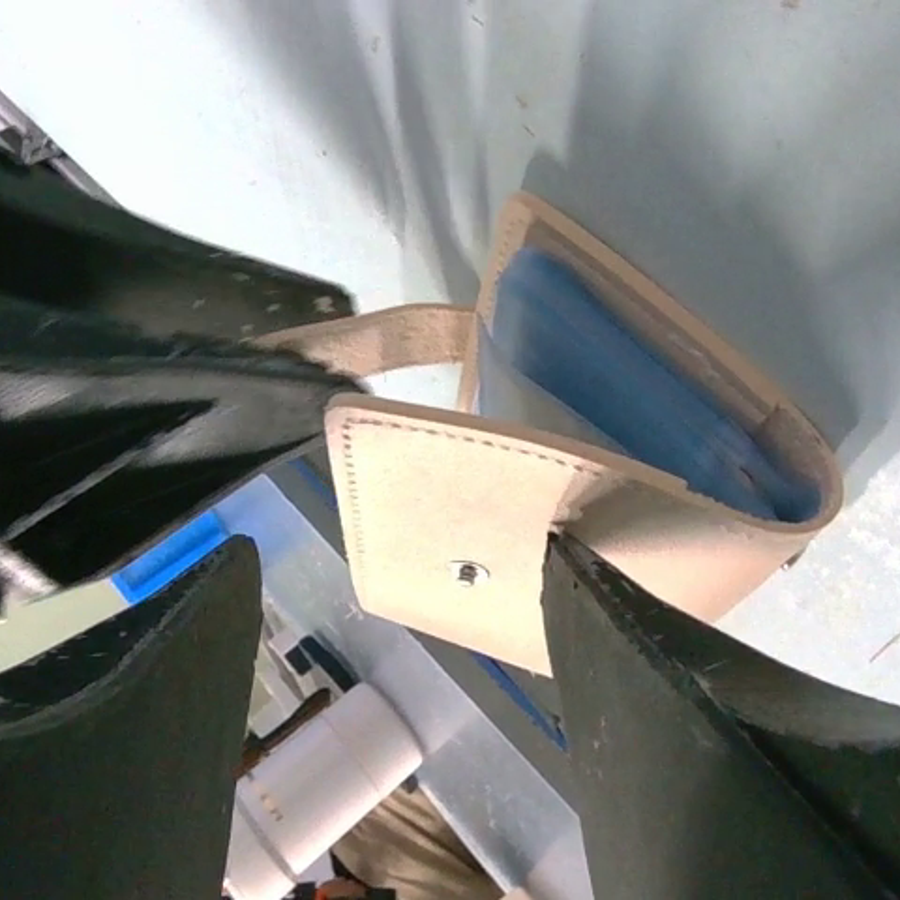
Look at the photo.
L/R offset from the jaws to the tan card holder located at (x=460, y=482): right: 10 millimeters
